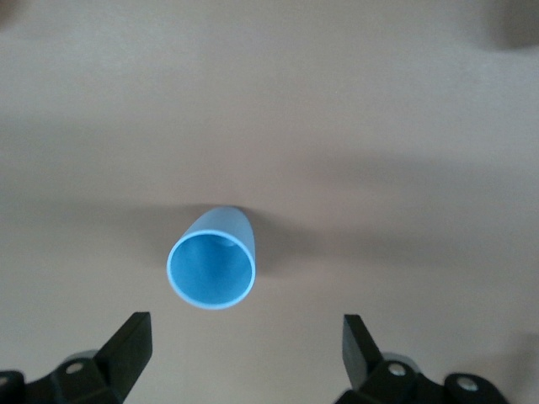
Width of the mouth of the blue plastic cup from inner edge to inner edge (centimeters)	7.3
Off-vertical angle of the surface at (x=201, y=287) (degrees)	5
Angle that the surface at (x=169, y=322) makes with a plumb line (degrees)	90
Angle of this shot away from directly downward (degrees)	18
